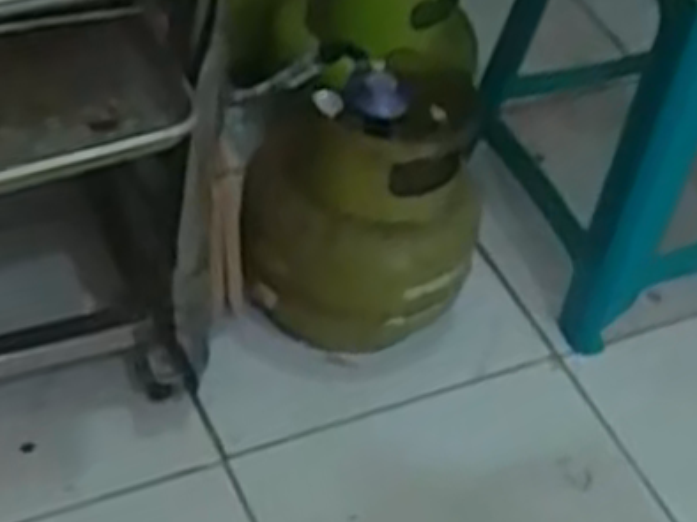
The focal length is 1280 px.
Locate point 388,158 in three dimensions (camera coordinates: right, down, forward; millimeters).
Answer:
(36, -93, 1175)

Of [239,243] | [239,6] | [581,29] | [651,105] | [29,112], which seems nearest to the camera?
[29,112]

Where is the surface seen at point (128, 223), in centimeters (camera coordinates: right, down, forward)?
(-22.3, -3.7, 129.2)

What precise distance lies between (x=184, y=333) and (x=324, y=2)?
16.98 inches

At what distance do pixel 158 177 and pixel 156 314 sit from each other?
0.139 metres

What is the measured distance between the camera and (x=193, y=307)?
1.189 m

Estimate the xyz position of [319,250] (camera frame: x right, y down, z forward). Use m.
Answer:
(-0.029, -0.010, 1.267)

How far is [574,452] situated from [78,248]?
0.562 m

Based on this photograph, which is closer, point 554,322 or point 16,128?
point 16,128

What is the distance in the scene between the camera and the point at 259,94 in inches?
56.41

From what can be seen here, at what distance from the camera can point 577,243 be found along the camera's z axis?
4.276 ft

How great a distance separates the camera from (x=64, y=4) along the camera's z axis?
91.2 cm

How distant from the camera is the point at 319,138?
1.207 m

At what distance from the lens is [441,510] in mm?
1365

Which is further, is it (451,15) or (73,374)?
(451,15)

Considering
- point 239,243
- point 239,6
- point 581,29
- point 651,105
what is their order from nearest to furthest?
point 651,105
point 239,243
point 239,6
point 581,29

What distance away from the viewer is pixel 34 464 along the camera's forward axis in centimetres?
127.5

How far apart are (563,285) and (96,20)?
57.9 cm

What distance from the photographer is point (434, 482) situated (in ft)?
4.460

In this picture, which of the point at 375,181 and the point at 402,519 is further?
the point at 402,519

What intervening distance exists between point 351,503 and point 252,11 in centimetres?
55.0

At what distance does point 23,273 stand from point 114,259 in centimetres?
10.4

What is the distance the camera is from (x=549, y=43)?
1788mm
